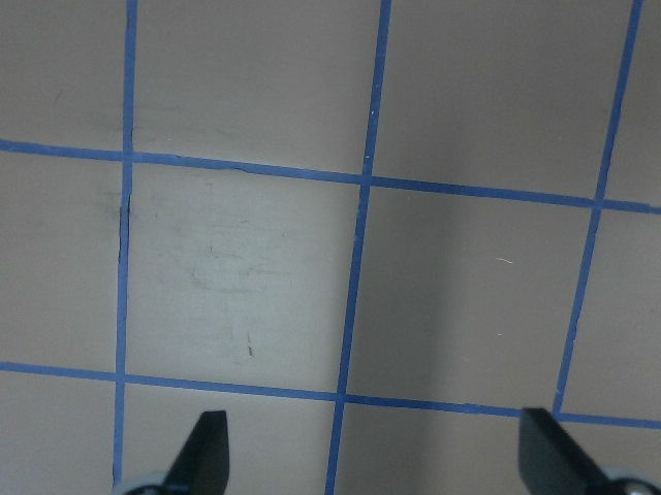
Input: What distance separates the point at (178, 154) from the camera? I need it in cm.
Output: 47.9 cm
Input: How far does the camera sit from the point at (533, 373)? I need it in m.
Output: 0.524 m
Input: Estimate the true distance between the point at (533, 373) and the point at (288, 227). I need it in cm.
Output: 31.2 cm
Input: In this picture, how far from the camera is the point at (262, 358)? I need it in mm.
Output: 517 mm
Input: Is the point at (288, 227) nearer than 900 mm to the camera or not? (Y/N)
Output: Y
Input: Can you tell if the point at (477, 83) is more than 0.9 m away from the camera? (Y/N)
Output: N
